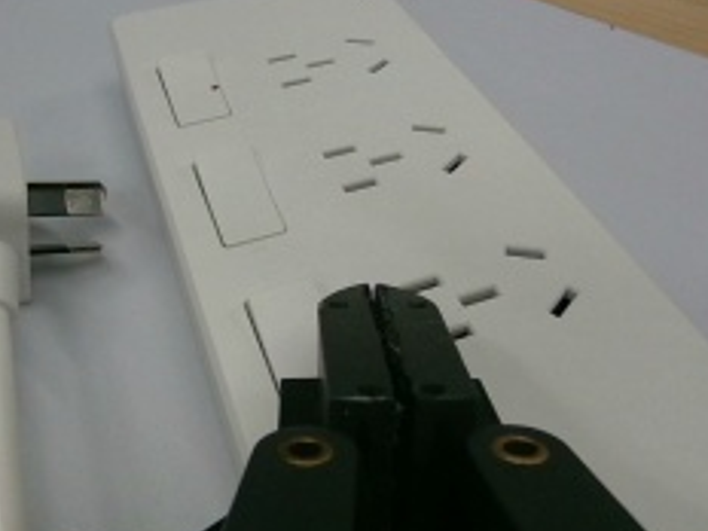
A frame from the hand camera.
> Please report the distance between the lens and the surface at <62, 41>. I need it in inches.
9 inches
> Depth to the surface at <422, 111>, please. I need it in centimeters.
17 centimeters
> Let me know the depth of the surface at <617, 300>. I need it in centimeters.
13 centimeters
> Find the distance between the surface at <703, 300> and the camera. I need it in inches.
6 inches
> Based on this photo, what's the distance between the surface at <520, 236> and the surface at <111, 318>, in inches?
4 inches
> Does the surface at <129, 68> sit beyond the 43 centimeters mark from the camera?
No
